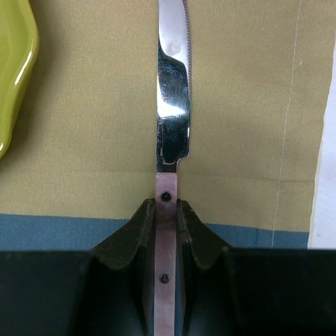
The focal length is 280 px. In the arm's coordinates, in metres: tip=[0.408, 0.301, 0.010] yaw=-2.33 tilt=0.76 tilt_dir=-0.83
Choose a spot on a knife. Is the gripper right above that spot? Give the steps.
Knife: at (174, 91)
Where the gripper would land: (165, 205)
Gap right in the image: about 0.004 m
Gap up in the image: about 0.060 m
Image right, in the arm's axes = (cos(yaw), sin(yaw)) = (cos(-2.33), sin(-2.33)) = (-0.688, -0.725)
Image up, in the arm's axes = (-sin(yaw), cos(yaw)) = (0.725, -0.688)
Move = gap right * image right + gap up * image up = 0.004 * (-0.688, -0.725) + 0.060 * (0.725, -0.688) = (0.041, -0.044) m
Goal = tip + move = (0.408, 0.301) + (0.041, -0.044) = (0.449, 0.257) m
Distance to move = sqrt(0.041^2 + (-0.044)^2) = 0.060 m
Lined up (within 0.02 m)? 0.060 >= 0.02, so no
